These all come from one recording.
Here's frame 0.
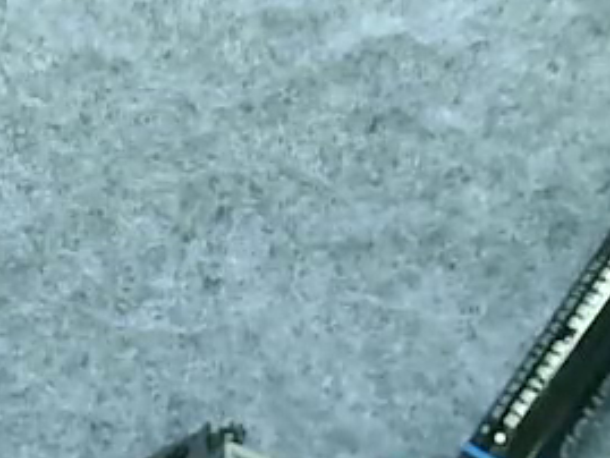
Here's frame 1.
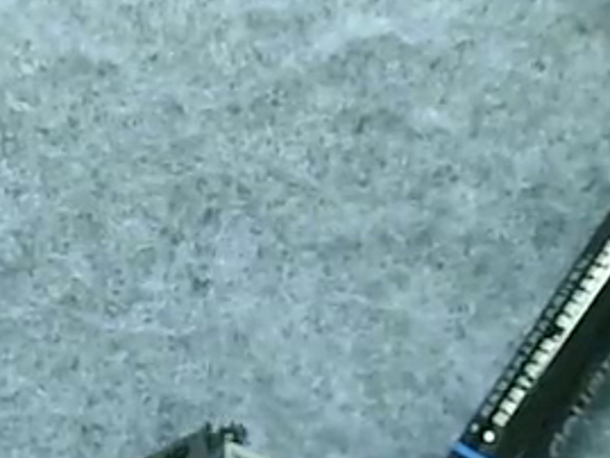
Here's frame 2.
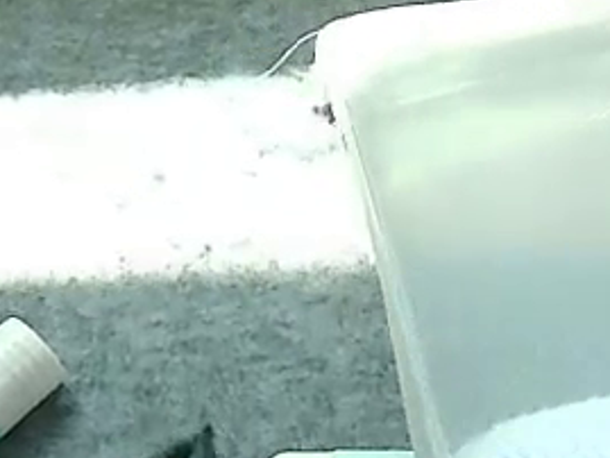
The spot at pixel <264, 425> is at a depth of nine inches.
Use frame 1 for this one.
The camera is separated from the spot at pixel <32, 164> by six inches.
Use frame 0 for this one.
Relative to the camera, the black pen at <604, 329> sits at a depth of five inches.
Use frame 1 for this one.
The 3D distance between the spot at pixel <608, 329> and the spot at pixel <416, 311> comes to one inch.
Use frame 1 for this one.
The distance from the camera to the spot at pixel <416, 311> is five inches.
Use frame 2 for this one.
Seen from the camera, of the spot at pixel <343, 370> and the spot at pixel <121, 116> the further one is the spot at pixel <121, 116>.
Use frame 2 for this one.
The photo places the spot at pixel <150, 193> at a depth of eleven inches.
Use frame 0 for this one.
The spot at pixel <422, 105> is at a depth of six inches.
